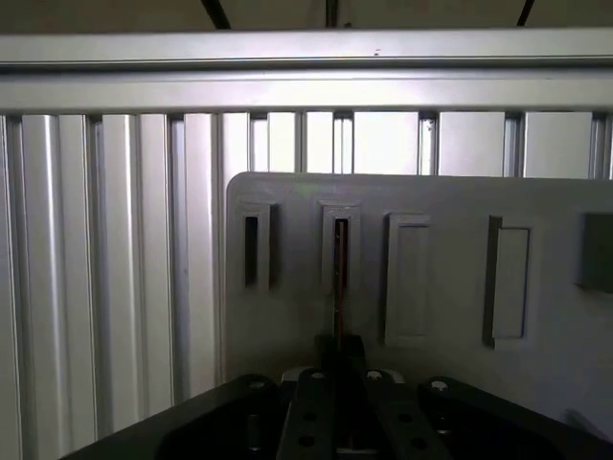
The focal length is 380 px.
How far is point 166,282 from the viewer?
0.185 meters

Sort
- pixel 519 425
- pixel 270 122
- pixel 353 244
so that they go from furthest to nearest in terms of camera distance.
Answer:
pixel 270 122 → pixel 353 244 → pixel 519 425

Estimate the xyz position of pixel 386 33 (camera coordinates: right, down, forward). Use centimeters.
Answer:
(3.6, -9.2, 17.2)

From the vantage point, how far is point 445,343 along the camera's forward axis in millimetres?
172

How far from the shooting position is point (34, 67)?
179mm

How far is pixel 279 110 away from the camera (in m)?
0.178

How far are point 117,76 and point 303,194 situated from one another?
0.108 meters

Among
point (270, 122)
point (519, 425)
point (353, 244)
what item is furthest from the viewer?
point (270, 122)

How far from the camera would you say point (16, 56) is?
0.586ft

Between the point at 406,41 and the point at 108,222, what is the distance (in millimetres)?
165

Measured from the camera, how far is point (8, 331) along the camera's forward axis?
18.9 cm

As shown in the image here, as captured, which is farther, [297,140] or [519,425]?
[297,140]

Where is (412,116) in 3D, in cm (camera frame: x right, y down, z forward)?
(4.8, -5.4, 17.4)

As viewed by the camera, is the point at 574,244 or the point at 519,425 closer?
the point at 519,425

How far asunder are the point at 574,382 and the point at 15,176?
284 mm

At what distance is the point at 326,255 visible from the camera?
16.1 centimetres

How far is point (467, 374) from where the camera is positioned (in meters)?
0.173

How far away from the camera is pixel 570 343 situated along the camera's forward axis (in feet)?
0.561

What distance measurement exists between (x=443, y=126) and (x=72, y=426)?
23.6cm

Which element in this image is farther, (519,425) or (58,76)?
(58,76)

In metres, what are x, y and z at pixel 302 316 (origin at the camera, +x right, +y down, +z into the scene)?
(-0.002, 0.038, 0.174)

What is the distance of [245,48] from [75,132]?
92mm

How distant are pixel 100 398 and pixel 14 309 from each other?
0.062 meters
